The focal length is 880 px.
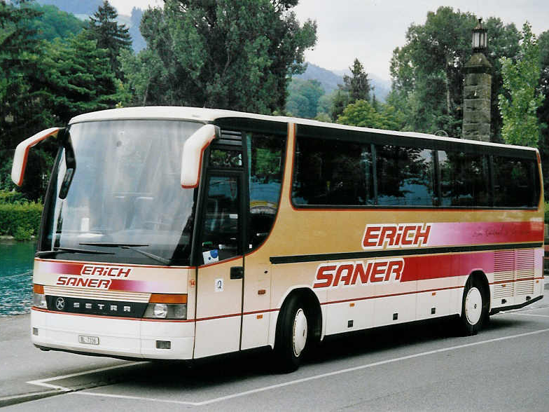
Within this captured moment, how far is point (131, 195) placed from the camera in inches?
379

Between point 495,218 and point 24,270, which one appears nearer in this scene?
point 495,218

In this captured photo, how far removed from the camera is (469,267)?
15146 millimetres

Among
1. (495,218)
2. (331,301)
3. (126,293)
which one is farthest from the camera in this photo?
(495,218)

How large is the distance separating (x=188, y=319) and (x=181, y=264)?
22.9 inches

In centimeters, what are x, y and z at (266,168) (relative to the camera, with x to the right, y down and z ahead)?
(-10, -46, 1079)

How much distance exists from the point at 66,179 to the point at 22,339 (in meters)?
4.15

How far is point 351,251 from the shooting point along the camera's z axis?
483 inches

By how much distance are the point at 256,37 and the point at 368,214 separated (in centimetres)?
3997

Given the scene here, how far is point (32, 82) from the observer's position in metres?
48.0

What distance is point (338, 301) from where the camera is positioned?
11.9 m

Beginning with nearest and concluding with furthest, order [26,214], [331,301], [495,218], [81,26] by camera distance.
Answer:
[331,301], [495,218], [26,214], [81,26]

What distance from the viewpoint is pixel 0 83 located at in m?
45.4

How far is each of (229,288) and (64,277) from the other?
5.90ft

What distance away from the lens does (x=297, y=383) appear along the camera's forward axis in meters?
10.1

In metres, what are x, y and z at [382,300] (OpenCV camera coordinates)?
(1.58, 1.38, 12.89)

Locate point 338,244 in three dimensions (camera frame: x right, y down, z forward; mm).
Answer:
(869, 518, 11998)

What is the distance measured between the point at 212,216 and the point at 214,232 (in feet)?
0.62

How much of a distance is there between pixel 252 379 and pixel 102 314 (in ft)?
6.92

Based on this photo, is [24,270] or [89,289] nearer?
[89,289]

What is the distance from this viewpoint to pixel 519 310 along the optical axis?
20.2m

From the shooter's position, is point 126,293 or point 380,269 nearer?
point 126,293

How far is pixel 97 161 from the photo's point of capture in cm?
993
